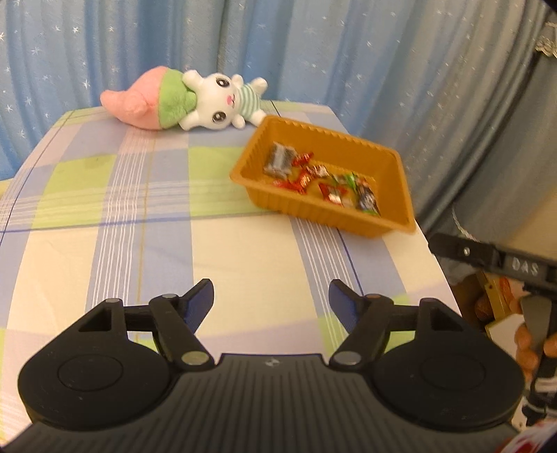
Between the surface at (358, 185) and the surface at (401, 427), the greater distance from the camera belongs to the surface at (358, 185).
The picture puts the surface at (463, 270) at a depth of 1.166 meters.
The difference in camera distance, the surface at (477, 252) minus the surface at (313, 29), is -0.415 meters.
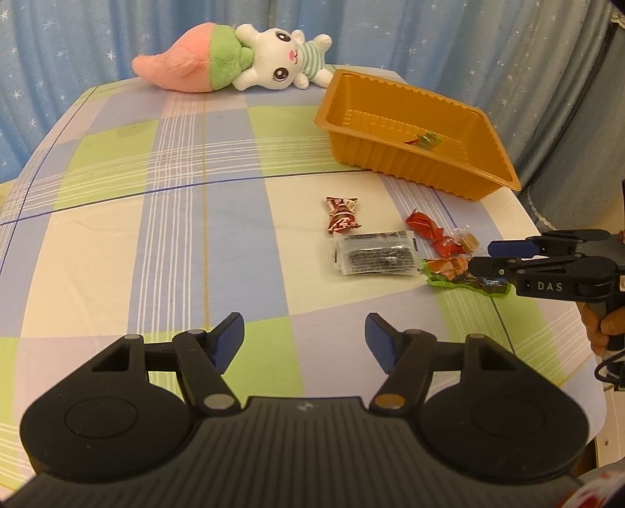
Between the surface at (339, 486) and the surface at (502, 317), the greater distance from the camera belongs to the surface at (502, 317).
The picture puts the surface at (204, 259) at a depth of 0.271 meters.
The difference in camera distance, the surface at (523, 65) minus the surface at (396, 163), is 0.383 meters.
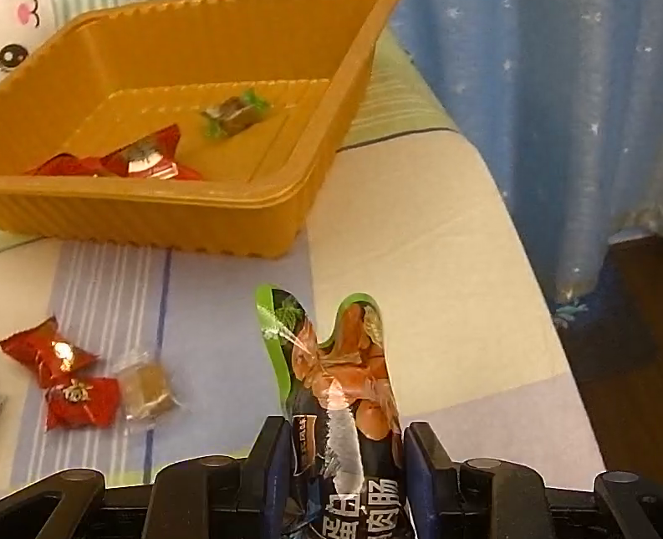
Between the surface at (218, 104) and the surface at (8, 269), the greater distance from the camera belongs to the surface at (218, 104).
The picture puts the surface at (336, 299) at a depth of 0.285 meters.
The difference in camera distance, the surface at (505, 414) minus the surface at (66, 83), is -0.207 meters.
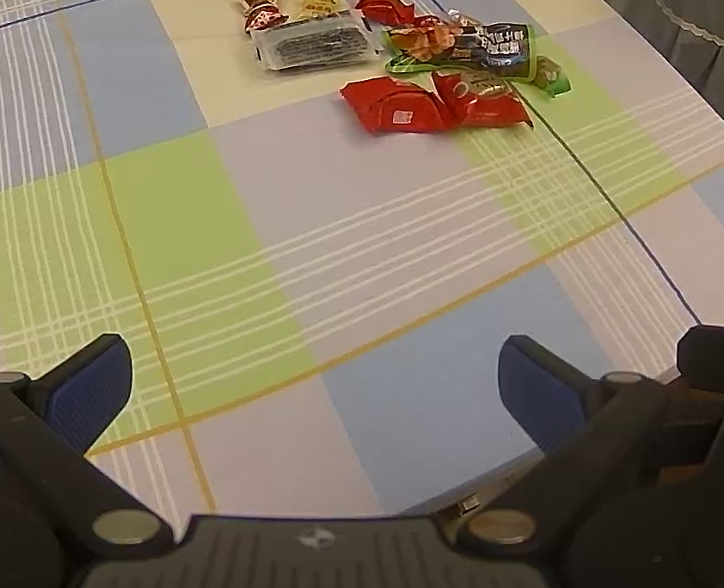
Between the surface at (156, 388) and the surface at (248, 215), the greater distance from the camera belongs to the surface at (248, 215).
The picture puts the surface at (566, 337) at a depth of 0.347 meters.
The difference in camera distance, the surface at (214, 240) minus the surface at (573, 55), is -0.131 meters.
